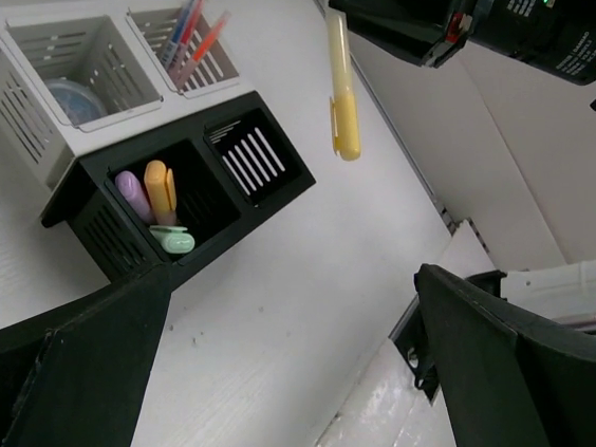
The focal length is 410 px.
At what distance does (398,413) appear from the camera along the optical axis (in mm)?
560

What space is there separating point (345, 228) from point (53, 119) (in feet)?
1.389

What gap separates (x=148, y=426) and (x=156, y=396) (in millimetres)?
25

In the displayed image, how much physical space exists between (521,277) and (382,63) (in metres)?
0.505

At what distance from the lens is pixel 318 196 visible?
0.604 metres

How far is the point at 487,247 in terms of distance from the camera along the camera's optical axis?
35.02 inches

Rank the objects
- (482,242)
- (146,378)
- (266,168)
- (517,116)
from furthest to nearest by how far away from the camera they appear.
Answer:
(482,242), (517,116), (266,168), (146,378)

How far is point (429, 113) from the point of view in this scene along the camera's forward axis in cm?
82.5

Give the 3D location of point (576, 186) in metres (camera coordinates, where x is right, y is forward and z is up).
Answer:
(0.519, 0.749, 0.069)

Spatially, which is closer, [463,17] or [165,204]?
[463,17]

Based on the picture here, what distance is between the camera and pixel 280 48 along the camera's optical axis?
25.91 inches

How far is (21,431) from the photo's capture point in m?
0.075

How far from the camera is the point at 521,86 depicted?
28.36 inches

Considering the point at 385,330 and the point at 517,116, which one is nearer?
the point at 385,330

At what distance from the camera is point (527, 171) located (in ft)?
2.563

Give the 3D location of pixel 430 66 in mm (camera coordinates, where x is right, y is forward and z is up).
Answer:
(106, 328, 126)

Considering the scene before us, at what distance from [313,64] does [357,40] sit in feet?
0.627

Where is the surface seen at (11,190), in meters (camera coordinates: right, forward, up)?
(-0.244, 0.356, 0.028)

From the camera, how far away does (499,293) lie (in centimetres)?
55.8

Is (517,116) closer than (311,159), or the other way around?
(311,159)

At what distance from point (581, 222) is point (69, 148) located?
85.8 centimetres

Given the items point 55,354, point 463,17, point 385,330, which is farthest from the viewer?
point 385,330

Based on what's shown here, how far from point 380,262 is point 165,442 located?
1.301ft
